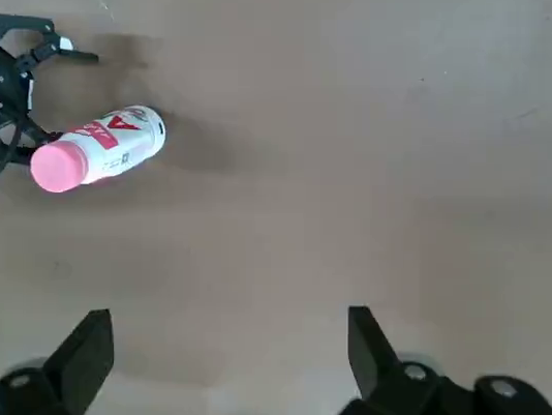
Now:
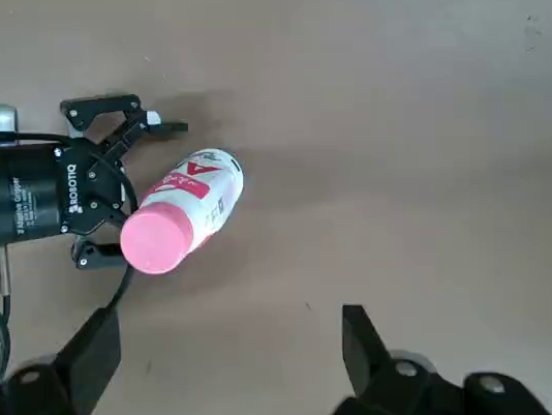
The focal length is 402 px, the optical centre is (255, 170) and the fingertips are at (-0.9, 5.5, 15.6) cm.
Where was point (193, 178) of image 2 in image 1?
[109, 131]
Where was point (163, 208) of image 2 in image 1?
[70, 147]
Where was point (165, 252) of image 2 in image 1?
[60, 179]
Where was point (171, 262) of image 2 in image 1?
[63, 187]
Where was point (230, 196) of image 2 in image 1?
[139, 150]
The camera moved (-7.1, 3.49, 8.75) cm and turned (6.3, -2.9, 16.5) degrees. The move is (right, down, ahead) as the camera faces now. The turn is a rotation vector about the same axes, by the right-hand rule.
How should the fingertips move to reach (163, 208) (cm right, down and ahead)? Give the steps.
Same point in image 1: (70, 147)
Lens distortion: small
Without the rotation = (70, 147) rotated by (-6.3, 2.9, -16.5) degrees = (100, 241)
Disparity in x = 100 - 163 = -63 px
Pixels from centre = 100 - 255 = -155 px
Depth = (focal length × move right - pixels from centre × move ahead) / disparity = (402 × (-7.1) - (-155) × 8.75) / (-63) = (-2854.2 - (-1356.25)) / (-63) = -1497.95 / (-63) = 23.8 cm
Right of the camera = (x - centre x) × depth / focal length = (163 - 255) × 23.8 / 402 = -5.4 cm
Down from the camera = (y - centre y) × depth / focal length = (208 - 170) × 23.8 / 402 = 2.2 cm
From the fingertips = (right, down, depth) - fingertips = (-5.4, 2.2, 23.8) - (-0.9, 5.5, 15.6) = (-4.5, -3.3, 8.2) cm
If I closed now, would that point be between the fingertips? no
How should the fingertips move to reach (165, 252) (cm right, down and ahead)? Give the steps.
Same point in image 1: (60, 179)
Lens distortion: small
Without the rotation = (60, 179) rotated by (-6.3, 2.9, -16.5) degrees = (98, 274)
Disparity in x = 98 - 165 = -67 px
Pixels from centre = 98 - 255 = -157 px
Depth = (focal length × move right - pixels from centre × move ahead) / disparity = (402 × (-7.1) - (-157) × 8.75) / (-67) = (-2854.2 - (-1373.75)) / (-67) = -1480.45 / (-67) = 22.1 cm
Right of the camera = (x - centre x) × depth / focal length = (165 - 255) × 22.1 / 402 = -4.9 cm
Down from the camera = (y - centre y) × depth / focal length = (252 - 170) × 22.1 / 402 = 4.5 cm
From the fingertips = (right, down, depth) - fingertips = (-4.9, 4.5, 22.1) - (-0.9, 5.5, 15.6) = (-4.0, -1.0, 6.5) cm
If I closed now, would that point be between the fingertips? no
